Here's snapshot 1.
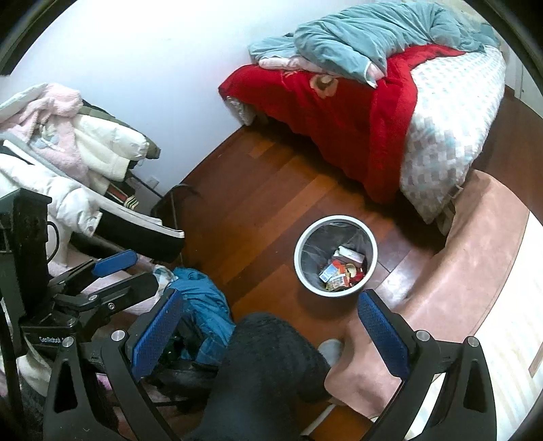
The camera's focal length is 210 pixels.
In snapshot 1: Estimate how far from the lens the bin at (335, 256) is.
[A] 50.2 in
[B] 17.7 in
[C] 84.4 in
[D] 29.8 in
D

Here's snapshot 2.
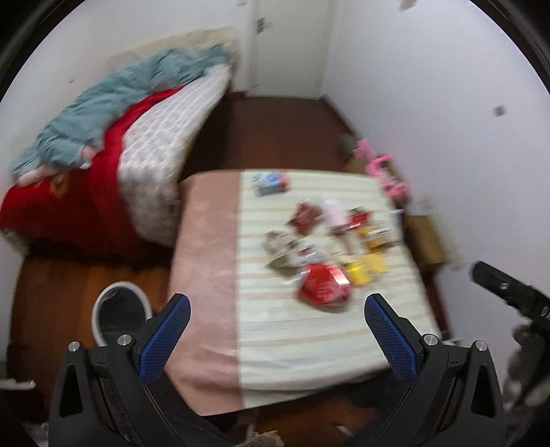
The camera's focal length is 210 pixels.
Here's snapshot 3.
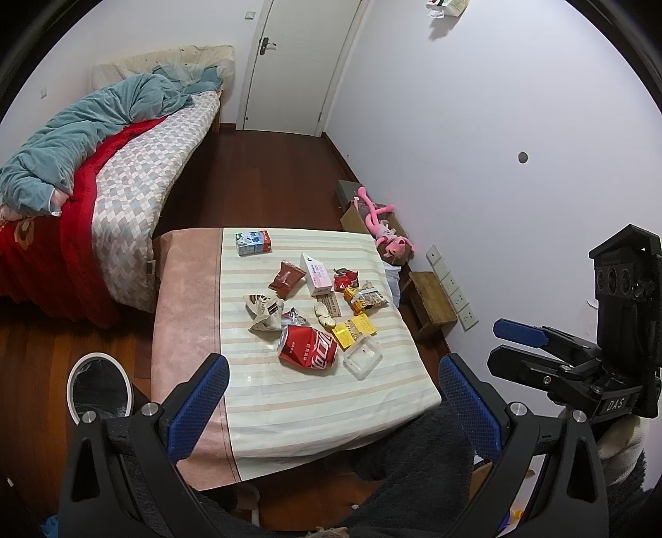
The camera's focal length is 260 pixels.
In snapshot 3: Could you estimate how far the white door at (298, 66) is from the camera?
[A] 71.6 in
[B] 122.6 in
A

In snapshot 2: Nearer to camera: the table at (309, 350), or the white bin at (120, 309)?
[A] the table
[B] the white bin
A

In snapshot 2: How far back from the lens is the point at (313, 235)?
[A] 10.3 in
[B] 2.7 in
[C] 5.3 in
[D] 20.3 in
D

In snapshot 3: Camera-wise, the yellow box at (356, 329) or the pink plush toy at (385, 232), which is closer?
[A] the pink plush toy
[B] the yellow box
B

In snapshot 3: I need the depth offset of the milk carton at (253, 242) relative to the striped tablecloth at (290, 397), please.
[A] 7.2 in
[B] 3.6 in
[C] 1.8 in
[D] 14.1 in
A

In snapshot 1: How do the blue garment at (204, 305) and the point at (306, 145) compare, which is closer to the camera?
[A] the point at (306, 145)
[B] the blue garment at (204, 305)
B

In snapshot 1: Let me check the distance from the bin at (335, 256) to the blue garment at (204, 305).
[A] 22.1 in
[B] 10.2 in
A

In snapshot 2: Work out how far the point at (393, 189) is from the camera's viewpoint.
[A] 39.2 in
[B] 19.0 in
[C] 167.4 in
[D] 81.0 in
A

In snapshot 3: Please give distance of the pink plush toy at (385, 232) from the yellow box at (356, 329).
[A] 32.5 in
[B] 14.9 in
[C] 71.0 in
A

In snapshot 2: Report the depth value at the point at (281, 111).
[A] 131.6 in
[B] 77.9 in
B

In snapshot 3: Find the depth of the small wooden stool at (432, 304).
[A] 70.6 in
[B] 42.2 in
B

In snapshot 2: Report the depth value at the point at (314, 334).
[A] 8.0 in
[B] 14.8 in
B

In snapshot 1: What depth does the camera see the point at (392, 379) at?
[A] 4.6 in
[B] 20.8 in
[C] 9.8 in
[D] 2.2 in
C

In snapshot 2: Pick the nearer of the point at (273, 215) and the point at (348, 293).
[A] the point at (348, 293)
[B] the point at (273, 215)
A

